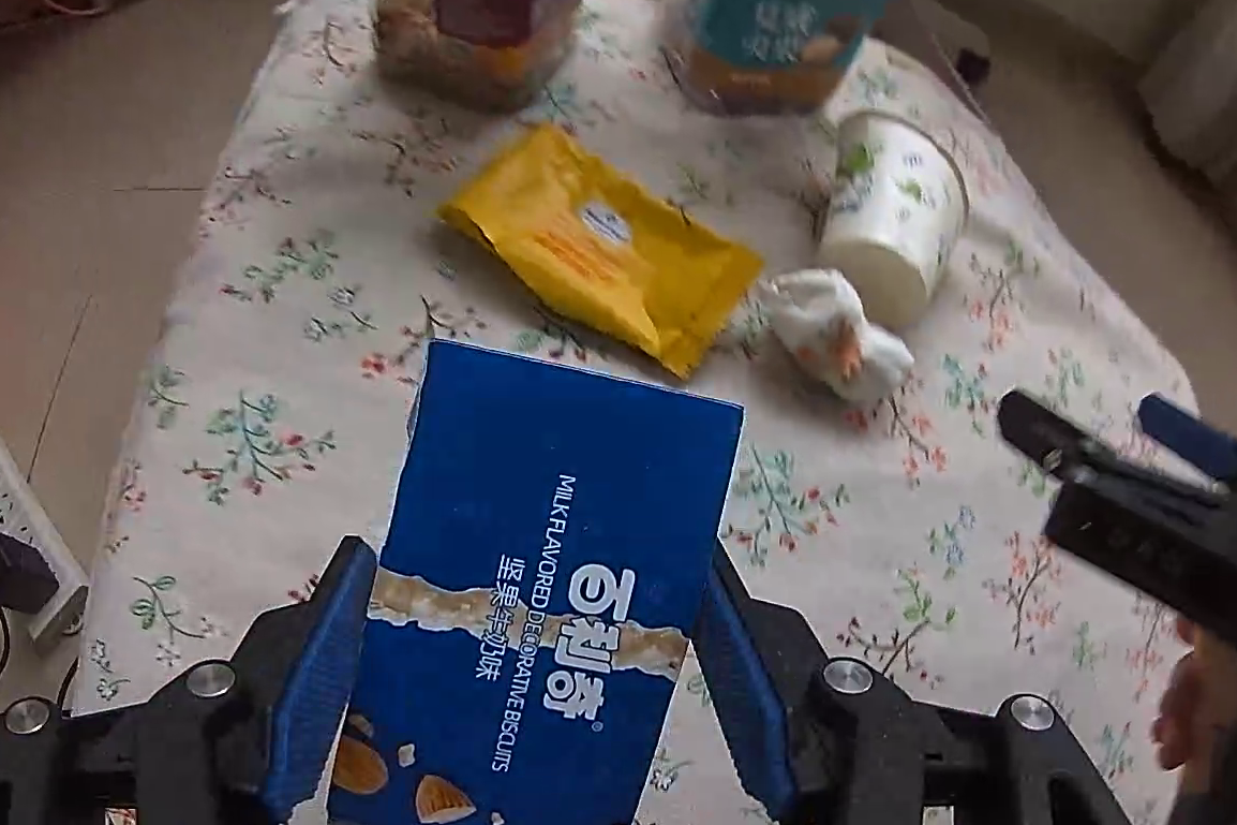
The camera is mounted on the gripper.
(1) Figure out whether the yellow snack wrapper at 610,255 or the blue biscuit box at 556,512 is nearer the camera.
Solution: the blue biscuit box
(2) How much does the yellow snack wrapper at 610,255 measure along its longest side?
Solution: 11.8 cm
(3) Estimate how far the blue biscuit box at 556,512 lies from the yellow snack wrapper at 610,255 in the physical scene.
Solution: 18.0 cm
